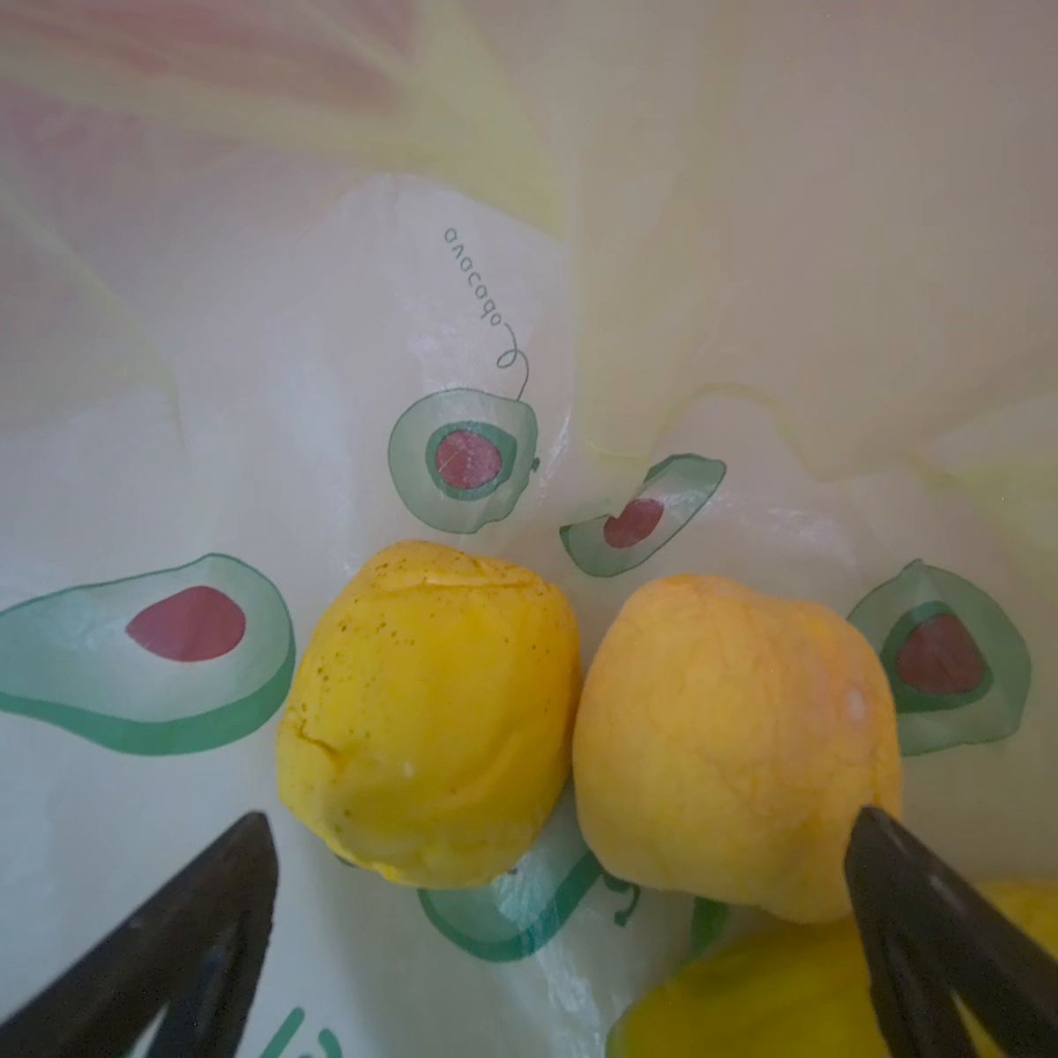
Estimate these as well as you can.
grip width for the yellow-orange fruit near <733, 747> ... 6.1 centimeters.
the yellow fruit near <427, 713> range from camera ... 11.5 centimeters.
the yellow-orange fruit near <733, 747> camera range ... 10.6 centimeters.
